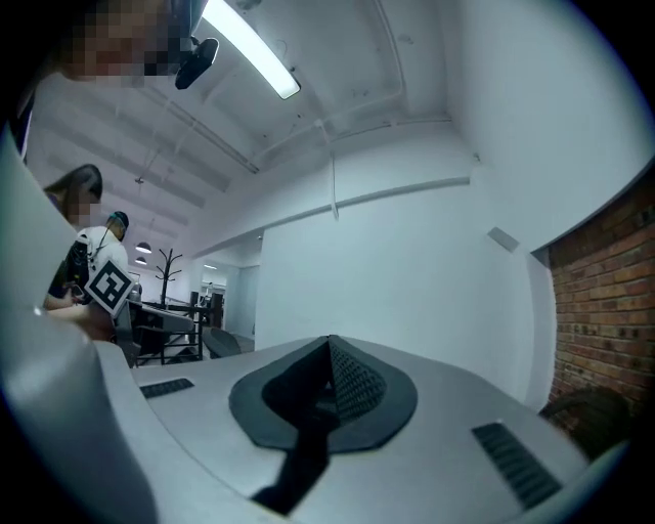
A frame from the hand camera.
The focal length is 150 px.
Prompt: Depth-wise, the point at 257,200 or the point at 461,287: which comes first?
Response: the point at 461,287

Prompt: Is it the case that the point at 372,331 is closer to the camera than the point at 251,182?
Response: yes

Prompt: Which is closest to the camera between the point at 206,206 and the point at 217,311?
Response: the point at 217,311

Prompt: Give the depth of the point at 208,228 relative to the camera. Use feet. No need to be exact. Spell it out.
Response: ten feet

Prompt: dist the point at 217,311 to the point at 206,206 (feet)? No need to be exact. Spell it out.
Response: ten feet

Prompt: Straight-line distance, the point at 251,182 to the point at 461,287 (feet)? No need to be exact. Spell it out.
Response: eleven feet

